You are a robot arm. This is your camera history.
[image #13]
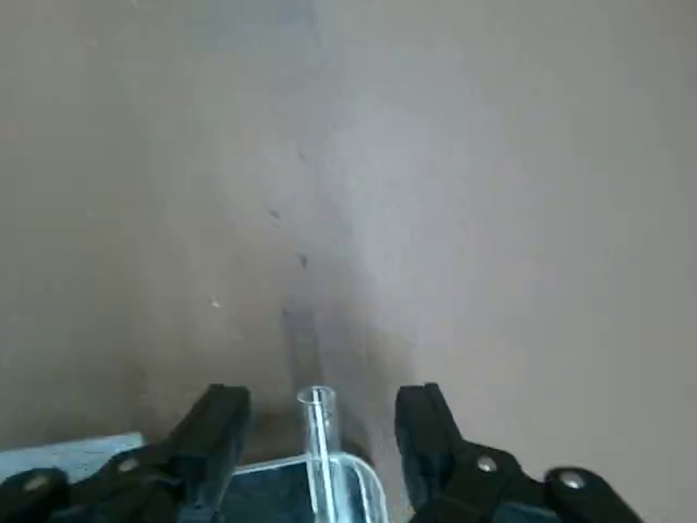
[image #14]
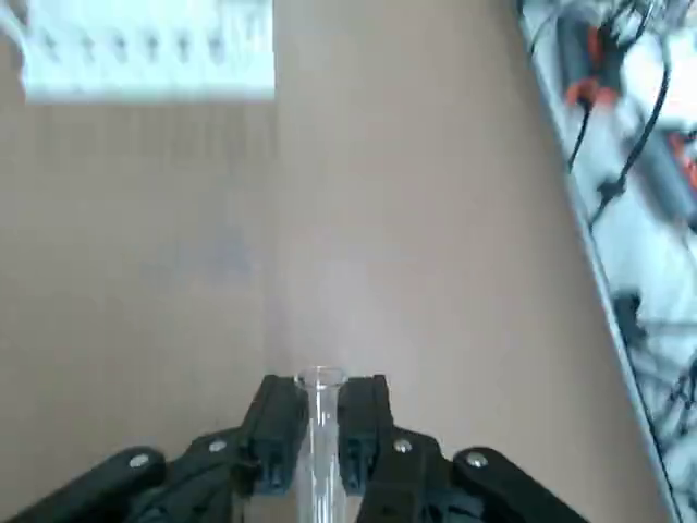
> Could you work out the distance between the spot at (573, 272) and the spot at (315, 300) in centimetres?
22.1
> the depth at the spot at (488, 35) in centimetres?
43.4
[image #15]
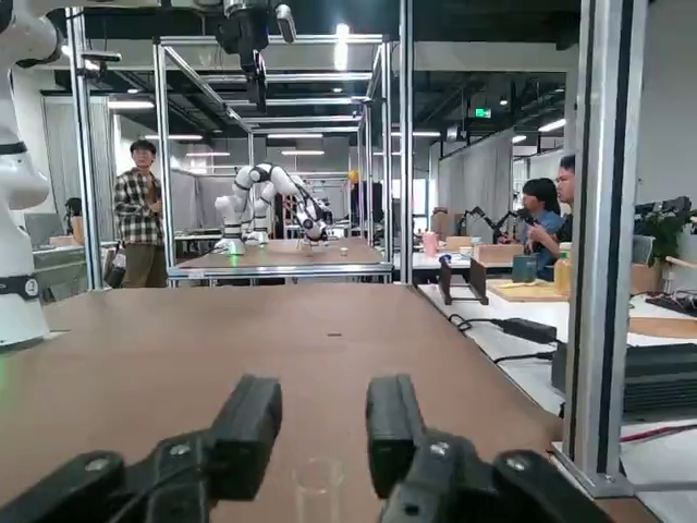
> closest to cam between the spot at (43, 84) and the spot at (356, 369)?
spot at (356, 369)
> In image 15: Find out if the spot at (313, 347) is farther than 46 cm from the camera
Yep.
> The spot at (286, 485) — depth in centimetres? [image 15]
41.8
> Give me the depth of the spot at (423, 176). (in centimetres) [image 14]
37.7
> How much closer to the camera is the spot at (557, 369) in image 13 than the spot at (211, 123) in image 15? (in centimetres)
580.3
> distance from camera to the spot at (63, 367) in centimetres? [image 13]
24.4
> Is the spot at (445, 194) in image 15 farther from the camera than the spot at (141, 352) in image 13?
Yep.
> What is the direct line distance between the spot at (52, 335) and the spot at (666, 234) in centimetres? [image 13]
37.6
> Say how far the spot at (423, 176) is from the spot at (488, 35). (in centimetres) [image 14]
18.7
